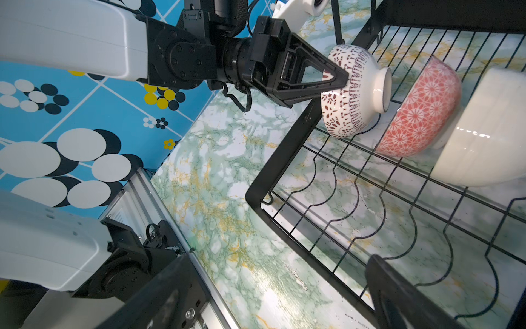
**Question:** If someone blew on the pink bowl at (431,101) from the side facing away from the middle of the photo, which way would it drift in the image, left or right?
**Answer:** Left

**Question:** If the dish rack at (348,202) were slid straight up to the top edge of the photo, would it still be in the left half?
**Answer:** No

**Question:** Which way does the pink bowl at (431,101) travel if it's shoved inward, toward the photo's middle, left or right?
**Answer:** Left

